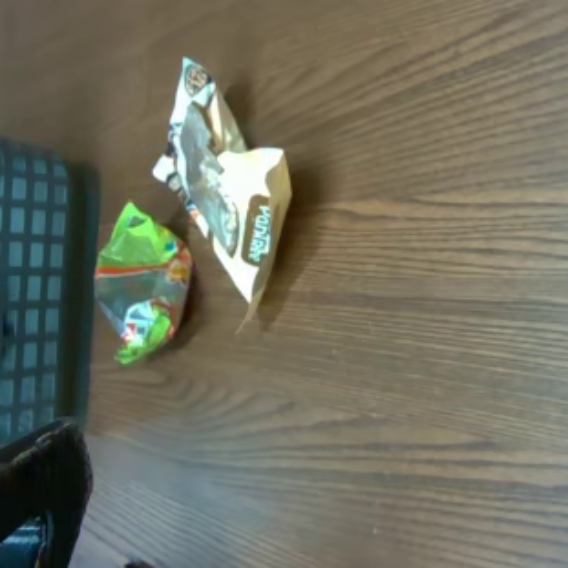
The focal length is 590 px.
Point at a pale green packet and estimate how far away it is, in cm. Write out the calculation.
Position in the image: (143, 263)
Edges: (120, 363), (155, 223)
Span in the image = sqrt((155 - 120)^2 + (363 - 223)^2) = 144 px
Physical span ≈ 14.0 cm
Distance = focal length * physical span / span in the image = 590 * 14.0 / 144 = 57.4 cm
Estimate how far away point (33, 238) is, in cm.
65.4
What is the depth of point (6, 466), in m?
0.076
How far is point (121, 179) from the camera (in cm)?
69.0
